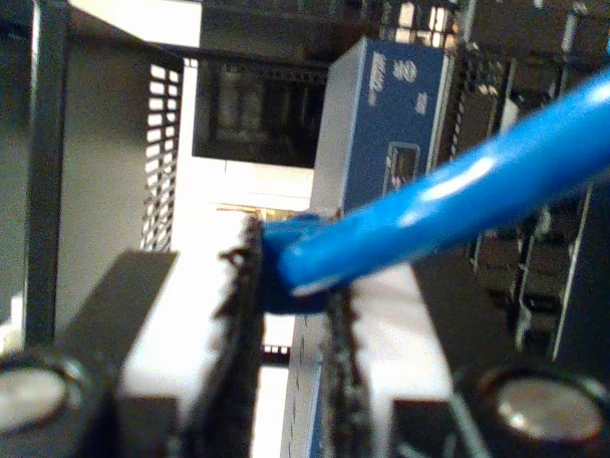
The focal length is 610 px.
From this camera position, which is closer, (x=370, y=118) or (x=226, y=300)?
(x=226, y=300)

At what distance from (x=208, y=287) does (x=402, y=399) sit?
32 mm

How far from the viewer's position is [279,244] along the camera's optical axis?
10.0 cm

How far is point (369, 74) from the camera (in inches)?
12.67

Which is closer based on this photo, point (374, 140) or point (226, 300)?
point (226, 300)

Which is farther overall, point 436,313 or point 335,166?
point 335,166

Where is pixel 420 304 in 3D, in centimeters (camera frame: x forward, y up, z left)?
(8.0, -1.0, -1.5)

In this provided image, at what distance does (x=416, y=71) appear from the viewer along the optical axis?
1.057ft

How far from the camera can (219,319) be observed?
7.5 cm

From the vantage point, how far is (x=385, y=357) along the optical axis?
0.069m

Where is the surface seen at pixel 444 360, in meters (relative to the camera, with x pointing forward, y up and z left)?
(0.069, -0.015, -0.016)

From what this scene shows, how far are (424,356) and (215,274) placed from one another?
32mm

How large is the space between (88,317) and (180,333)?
0.039 feet

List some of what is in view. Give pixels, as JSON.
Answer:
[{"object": "bright blue cable", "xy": [465, 198]}]

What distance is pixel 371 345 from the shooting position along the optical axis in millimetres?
71

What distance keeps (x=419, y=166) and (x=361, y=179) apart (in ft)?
0.107

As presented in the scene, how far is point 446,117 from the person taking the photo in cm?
32.2

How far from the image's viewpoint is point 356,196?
337mm
